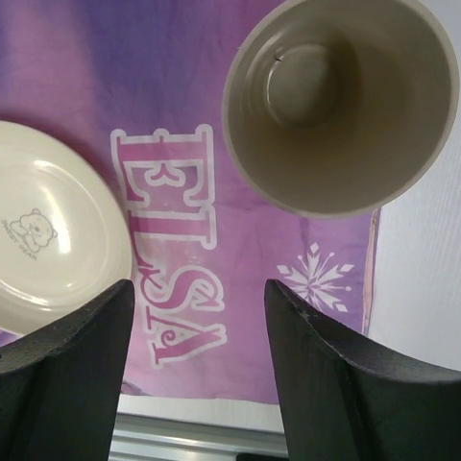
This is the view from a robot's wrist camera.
To bring the beige cup located at (343, 86) to the horizontal middle of the image, push it to the left.
The horizontal direction the beige cup located at (343, 86) must move in the image to reach the plate located at (18, 228) is left.
Vertical direction in the photo, the beige cup located at (343, 86) to the plate located at (18, 228): down.
